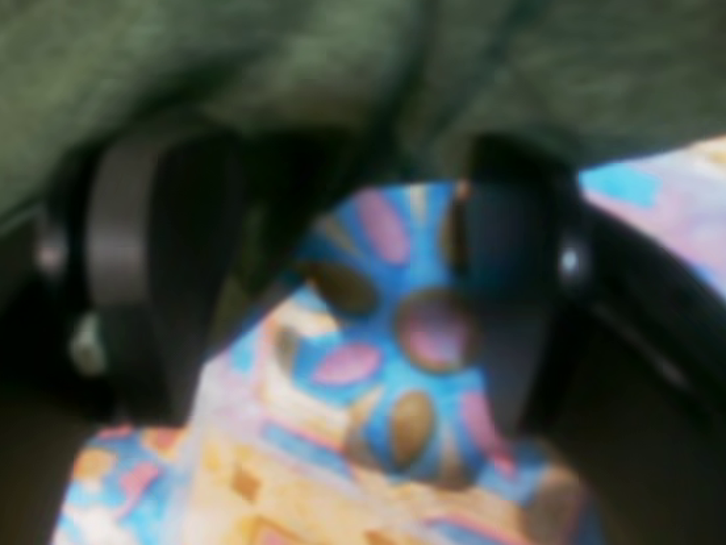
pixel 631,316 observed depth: 7.6 centimeters
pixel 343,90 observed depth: 11.4 centimeters
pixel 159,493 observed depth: 17.4 centimeters
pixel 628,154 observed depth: 11.3 centimeters
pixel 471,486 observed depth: 14.9 centimeters
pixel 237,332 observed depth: 15.6 centimeters
